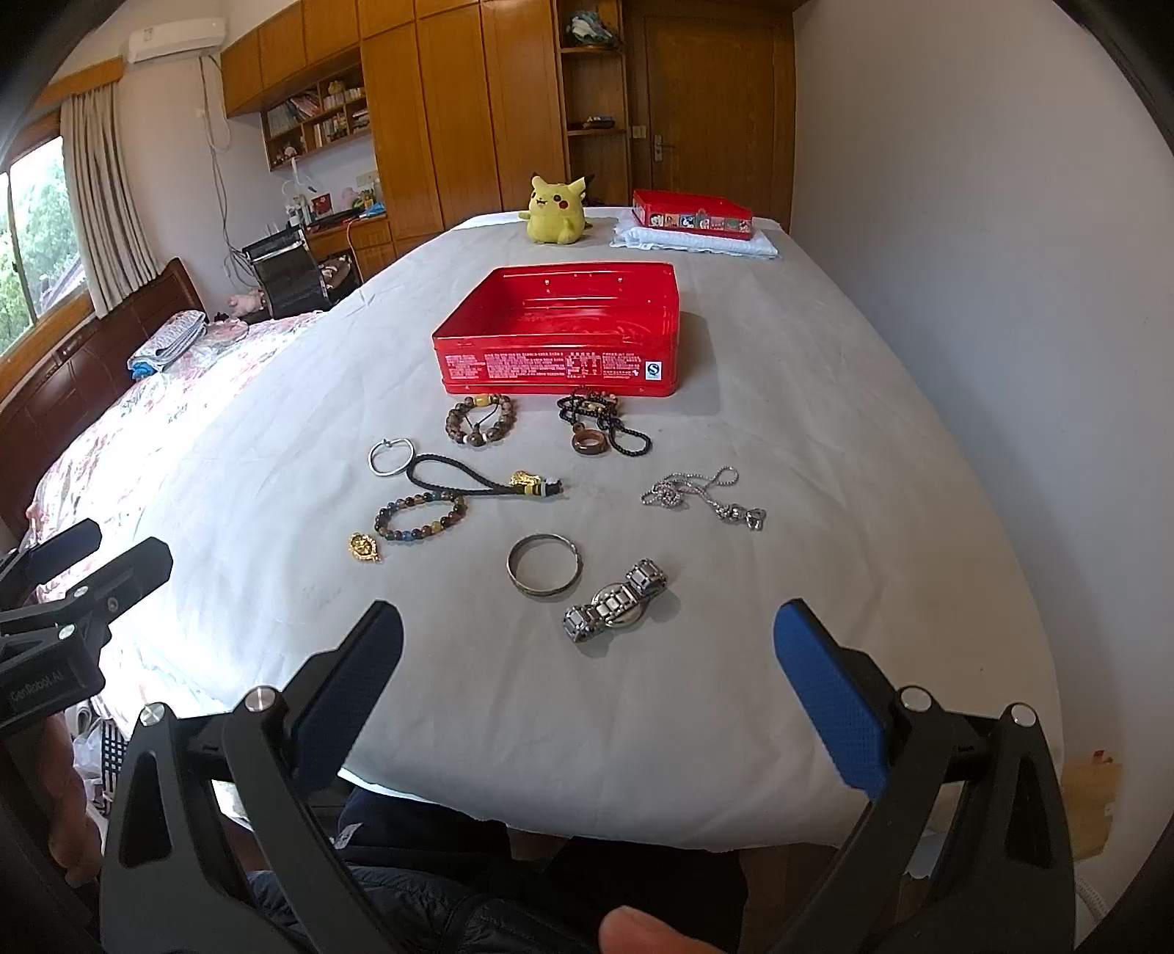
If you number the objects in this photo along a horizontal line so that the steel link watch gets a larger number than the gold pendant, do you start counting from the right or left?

Left.

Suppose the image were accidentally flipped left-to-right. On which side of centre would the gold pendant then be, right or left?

Right.

